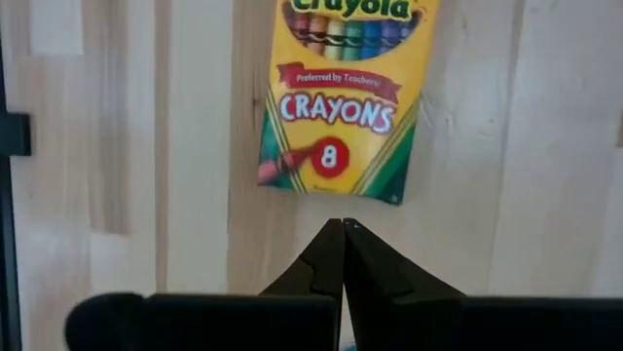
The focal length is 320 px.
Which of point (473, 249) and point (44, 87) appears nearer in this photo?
point (473, 249)

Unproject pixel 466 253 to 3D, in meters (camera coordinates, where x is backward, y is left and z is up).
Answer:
(-0.152, -0.075, -0.036)

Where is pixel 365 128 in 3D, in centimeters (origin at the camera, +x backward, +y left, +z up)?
(-13.7, -2.3, 2.1)

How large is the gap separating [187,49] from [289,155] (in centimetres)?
8.1

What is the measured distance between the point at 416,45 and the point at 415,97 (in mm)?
22

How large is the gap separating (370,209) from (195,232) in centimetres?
9.7

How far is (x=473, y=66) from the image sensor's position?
142 mm

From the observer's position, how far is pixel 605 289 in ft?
0.469

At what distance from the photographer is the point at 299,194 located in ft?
0.532

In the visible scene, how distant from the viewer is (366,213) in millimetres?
158

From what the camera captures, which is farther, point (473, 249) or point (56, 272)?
point (56, 272)

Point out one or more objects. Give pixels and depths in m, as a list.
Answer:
- crayon box [335,93]: 0.137 m

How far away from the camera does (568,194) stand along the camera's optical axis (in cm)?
14.1

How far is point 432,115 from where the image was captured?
0.147 m

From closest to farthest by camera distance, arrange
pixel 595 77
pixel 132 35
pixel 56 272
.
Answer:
pixel 595 77
pixel 132 35
pixel 56 272

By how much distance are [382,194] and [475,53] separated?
7.7 cm

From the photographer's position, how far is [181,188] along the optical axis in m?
0.174

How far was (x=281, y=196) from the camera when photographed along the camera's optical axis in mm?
164
